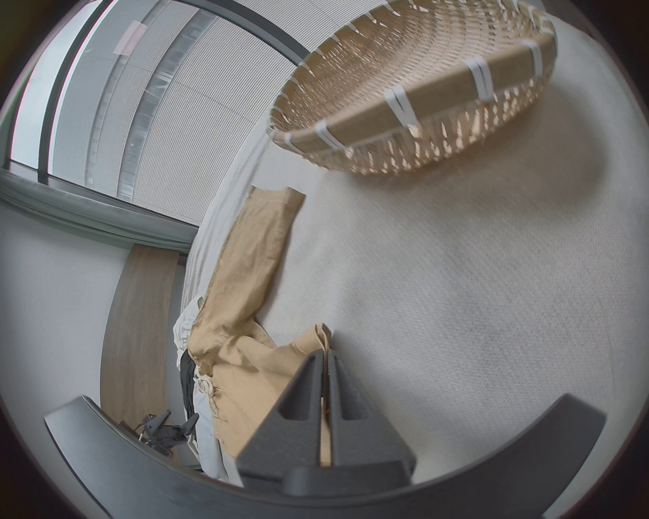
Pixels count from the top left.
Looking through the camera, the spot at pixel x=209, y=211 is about 94 centimetres away.
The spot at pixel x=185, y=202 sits 104 centimetres from the camera.
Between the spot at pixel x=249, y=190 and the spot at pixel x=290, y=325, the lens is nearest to the spot at pixel x=290, y=325.
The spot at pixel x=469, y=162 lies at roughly 8 centimetres from the camera.
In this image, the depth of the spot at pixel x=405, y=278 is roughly 10 centimetres.
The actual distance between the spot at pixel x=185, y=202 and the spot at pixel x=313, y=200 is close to 135 centimetres.
